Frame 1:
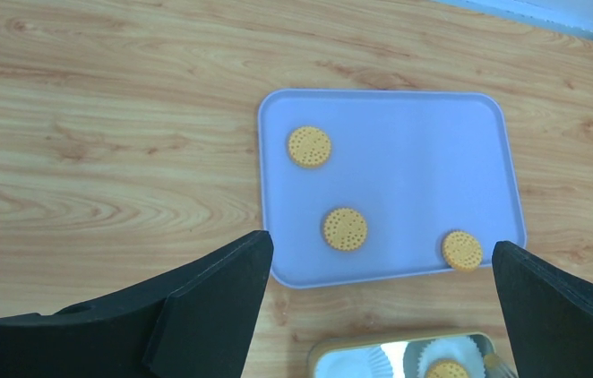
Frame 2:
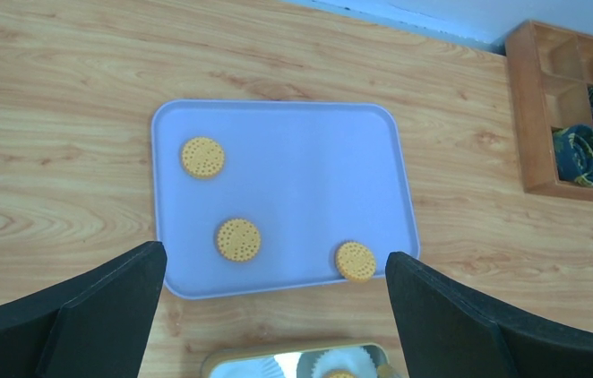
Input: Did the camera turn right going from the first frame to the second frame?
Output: yes
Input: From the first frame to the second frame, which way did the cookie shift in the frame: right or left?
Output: left
